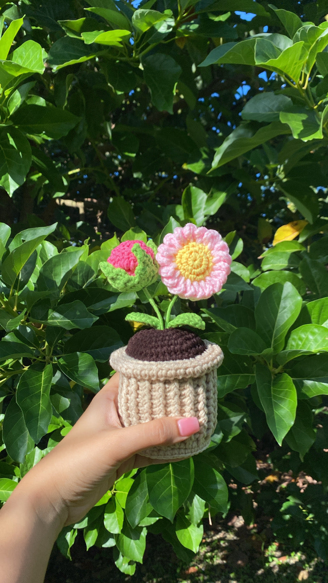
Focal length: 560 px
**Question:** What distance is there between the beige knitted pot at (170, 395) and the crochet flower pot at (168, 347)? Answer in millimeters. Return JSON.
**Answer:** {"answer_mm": 34}

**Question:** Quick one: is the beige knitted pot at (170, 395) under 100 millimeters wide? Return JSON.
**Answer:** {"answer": true}

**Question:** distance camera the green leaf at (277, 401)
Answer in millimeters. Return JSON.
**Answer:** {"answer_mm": 447}

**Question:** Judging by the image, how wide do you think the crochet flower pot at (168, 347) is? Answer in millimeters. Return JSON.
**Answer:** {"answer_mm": 74}

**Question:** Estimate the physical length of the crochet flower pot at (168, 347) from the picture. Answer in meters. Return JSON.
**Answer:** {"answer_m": 0.166}

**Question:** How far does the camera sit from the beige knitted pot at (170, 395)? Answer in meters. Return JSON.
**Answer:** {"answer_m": 0.396}

